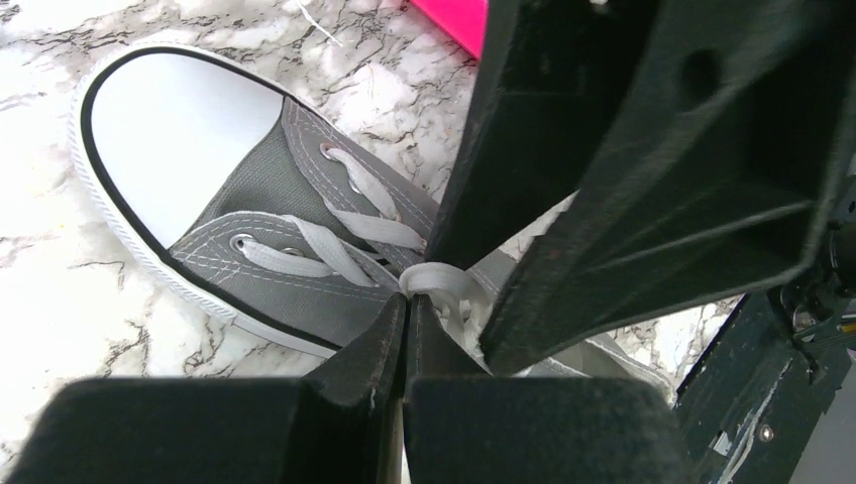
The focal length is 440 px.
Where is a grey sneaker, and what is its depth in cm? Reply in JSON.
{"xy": [265, 217], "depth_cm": 14.9}
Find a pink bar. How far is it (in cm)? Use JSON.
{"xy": [467, 29], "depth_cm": 23.6}
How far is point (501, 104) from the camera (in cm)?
11.8
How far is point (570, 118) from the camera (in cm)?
13.0
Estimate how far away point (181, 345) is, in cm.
17.5
